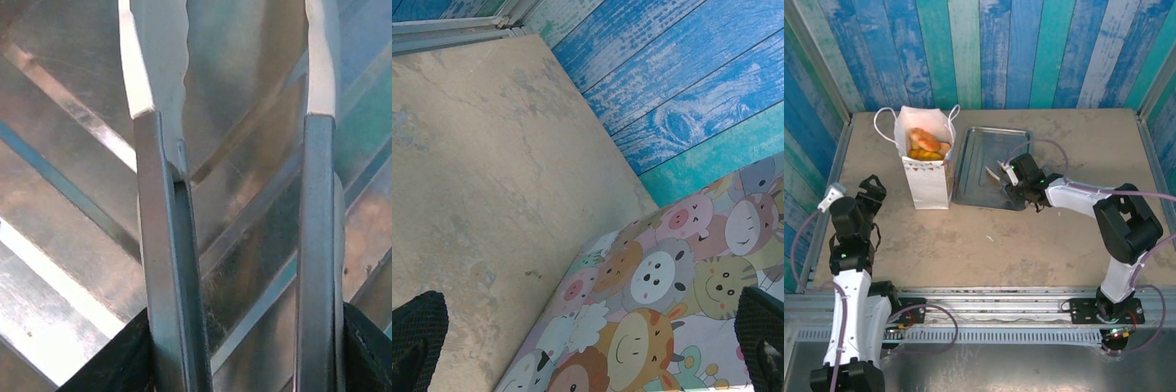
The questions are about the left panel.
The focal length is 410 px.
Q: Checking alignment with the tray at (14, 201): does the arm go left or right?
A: left
